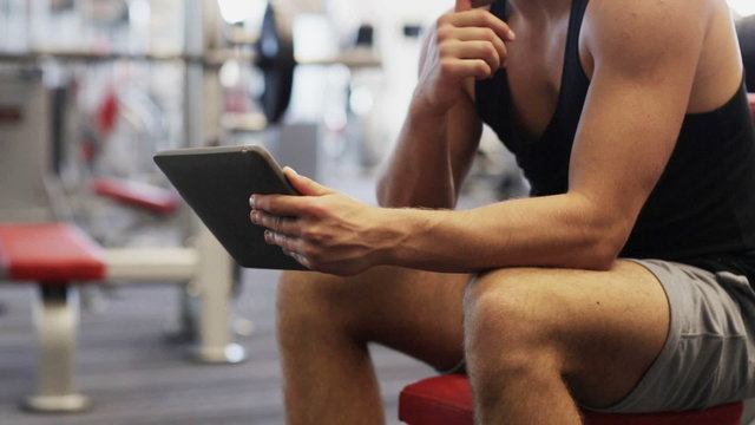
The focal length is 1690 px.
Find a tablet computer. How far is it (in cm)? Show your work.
Pixel: (230, 196)
Edge pixels: (190, 148), (289, 269)
Span in pixels = √((289 - 190)² + (269 - 148)²) = 156 px
Physical span ≈ 18.0 cm
Distance = focal length · physical span / span in pixels = 1690 · 18.0 / 156 = 195.0 cm
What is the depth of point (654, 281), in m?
1.934
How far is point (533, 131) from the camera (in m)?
2.188
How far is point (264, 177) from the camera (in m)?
1.864
